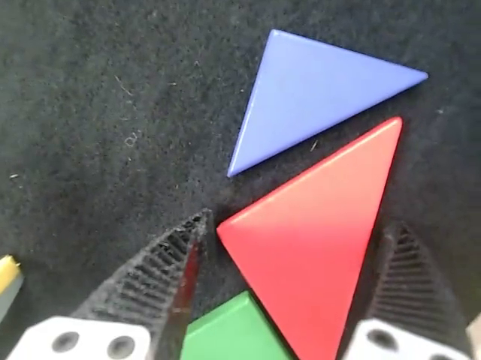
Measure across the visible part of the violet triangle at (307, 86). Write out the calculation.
Physical size ≈ 3.7 cm
Edge pixels: (280, 30), (328, 127)
Apparent size = sqrt((328 - 280)^2 + (127 - 30)^2) = 108 px
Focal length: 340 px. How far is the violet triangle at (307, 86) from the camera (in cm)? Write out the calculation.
Distance = focal length * physical size / apparent size = 340 * 3.7 / 108 = 11.6 cm
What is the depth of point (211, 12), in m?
0.123
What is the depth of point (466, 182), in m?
0.116
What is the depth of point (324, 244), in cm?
12.2
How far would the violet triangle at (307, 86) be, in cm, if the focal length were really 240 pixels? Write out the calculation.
Distance = focal length * physical size / apparent size = 240 * 3.7 / 108 = 8.2 cm
